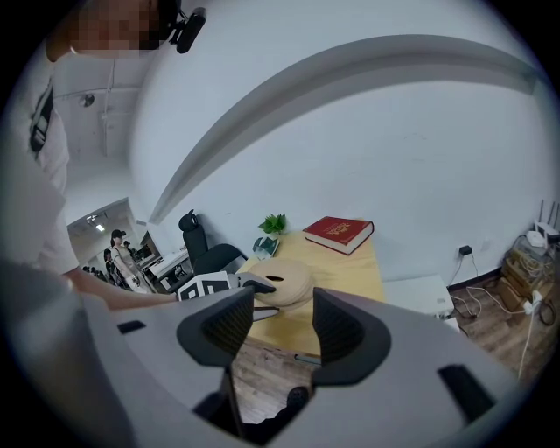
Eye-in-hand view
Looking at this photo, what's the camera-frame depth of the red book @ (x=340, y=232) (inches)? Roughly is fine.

The red book @ (x=340, y=232) sits about 20 inches away.

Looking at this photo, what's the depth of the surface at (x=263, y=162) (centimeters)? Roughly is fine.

Approximately 75 centimeters.

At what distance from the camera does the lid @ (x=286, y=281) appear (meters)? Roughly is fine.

That's 0.34 meters.

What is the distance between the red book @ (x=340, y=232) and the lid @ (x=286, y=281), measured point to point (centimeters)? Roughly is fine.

Approximately 30 centimeters.

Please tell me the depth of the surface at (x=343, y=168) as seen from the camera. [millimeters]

Maybe 589 millimeters.

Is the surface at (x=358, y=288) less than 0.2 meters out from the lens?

No

